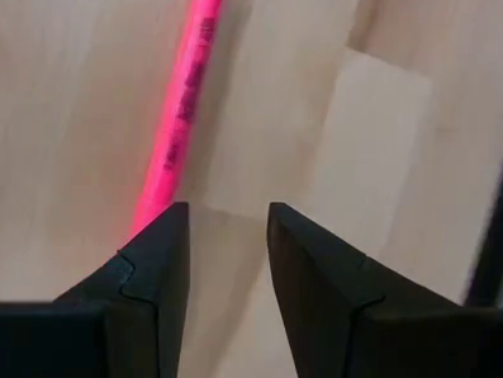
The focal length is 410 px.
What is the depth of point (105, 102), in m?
0.135
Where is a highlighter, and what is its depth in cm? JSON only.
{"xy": [180, 103], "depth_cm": 13.7}
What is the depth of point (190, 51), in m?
0.135
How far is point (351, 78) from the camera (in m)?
0.160
